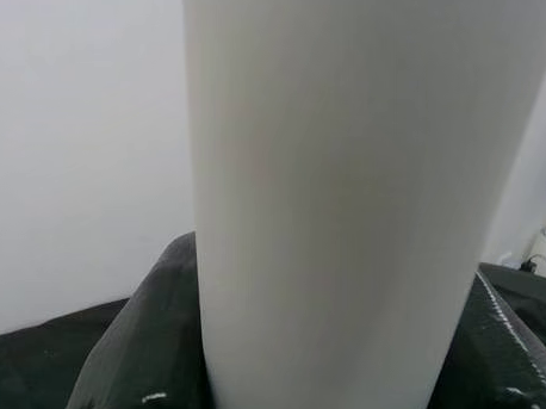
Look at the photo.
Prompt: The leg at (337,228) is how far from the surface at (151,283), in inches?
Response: Approx. 1.1 inches

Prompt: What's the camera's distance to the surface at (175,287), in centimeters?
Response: Approx. 6.7 centimeters

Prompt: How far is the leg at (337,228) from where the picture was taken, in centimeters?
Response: Approx. 5.7 centimeters

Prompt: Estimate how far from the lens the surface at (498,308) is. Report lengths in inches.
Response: Approx. 2.6 inches

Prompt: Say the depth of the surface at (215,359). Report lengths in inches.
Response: Approx. 2.4 inches

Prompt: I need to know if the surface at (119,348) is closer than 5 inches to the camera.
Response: Yes

